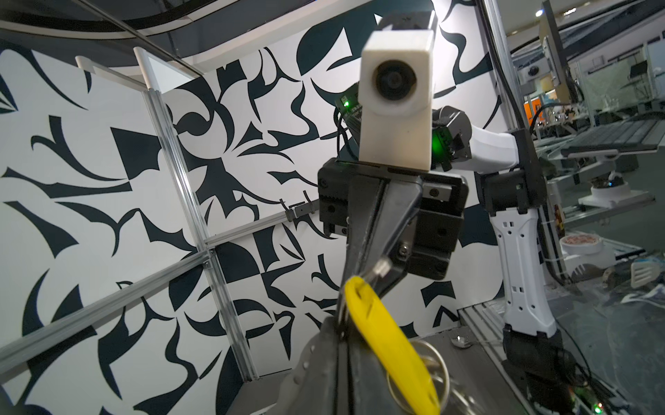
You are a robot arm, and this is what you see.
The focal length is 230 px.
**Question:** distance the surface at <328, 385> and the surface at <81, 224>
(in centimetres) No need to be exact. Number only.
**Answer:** 69

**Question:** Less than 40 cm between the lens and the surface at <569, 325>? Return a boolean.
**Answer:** false

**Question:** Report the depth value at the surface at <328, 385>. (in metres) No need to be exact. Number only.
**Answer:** 0.06

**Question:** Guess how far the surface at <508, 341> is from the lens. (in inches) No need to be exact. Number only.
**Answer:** 16

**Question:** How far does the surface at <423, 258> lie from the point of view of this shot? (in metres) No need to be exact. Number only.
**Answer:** 0.16

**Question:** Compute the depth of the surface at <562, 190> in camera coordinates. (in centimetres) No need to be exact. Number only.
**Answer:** 66

